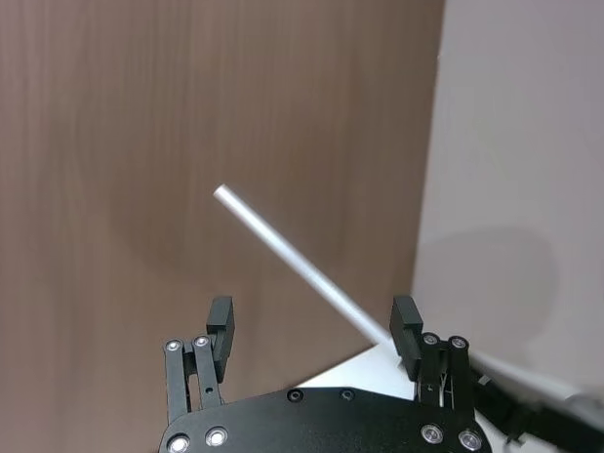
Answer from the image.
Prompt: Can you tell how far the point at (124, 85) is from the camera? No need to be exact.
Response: Approx. 0.34 meters

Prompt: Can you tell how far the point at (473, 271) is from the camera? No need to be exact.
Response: Approx. 0.75 meters

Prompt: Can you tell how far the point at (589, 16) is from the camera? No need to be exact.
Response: Approx. 0.60 meters

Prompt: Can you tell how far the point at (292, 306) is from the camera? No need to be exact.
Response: Approx. 0.56 meters

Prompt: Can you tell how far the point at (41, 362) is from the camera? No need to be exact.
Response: Approx. 0.33 meters

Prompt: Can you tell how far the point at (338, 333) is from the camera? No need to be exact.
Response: Approx. 0.66 meters

